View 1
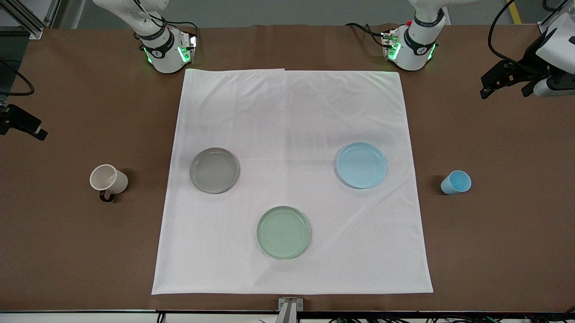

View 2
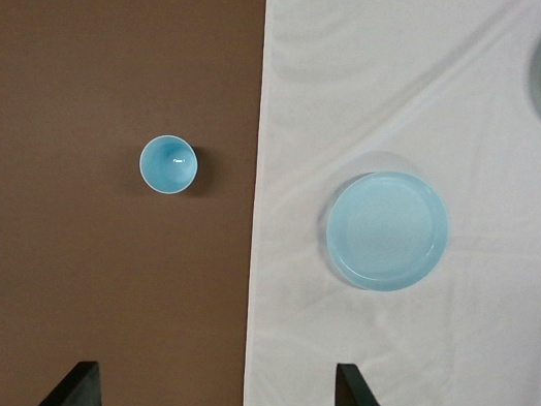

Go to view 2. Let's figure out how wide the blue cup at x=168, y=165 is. Approximately 8.5 cm.
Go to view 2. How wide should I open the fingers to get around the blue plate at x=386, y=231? Approximately 18.9 cm.
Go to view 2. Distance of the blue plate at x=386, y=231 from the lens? Approximately 61.4 cm.
